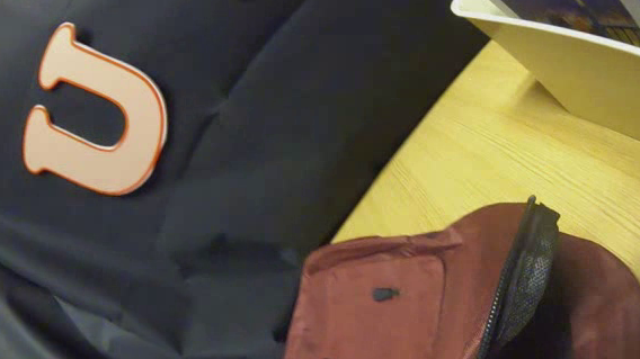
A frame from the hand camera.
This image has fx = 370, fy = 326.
Question: Of pixel (327,299) and the bookshelf seen at (614,95), which is a longer way from the camera?
Answer: pixel (327,299)

Question: Please tell me the depth of the maroon schoolbag seen at (379,325) as seen from the camera.
Answer: 328 millimetres

Question: Am I right that pixel (613,191) is closer to the camera than pixel (302,50), or not? True or false?
Answer: true

Question: Which of these two is further from the camera: pixel (496,98), pixel (366,321)?
Answer: pixel (496,98)

Question: Could you work out the distance between the maroon schoolbag seen at (379,325) and the bookshelf seen at (614,95)?
Answer: 324 millimetres

Question: Please verify whether the lens is less than 1000 millimetres from pixel (285,47). True or false?
Answer: true

Question: What's the distance from my viewpoint to pixel (458,149)?
Answer: 517 millimetres

